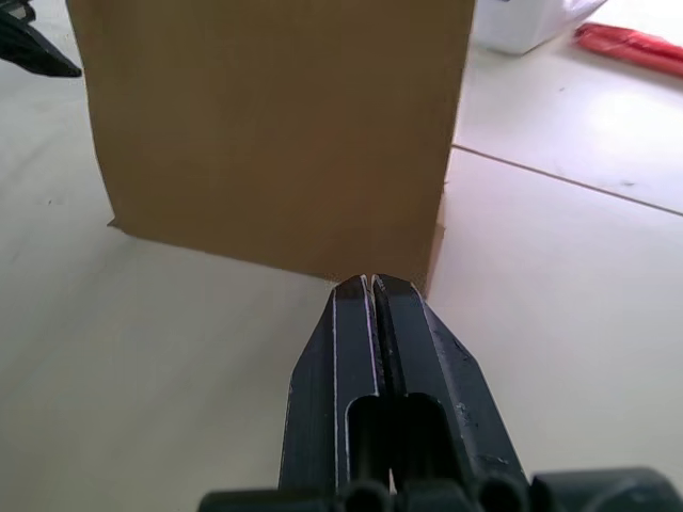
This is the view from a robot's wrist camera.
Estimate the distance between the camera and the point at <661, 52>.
~14.9in
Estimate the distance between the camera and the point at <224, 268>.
~9.9in
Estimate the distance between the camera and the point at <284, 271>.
~9.7in
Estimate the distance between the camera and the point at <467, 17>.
~5.6in
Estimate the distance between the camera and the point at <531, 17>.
~15.4in
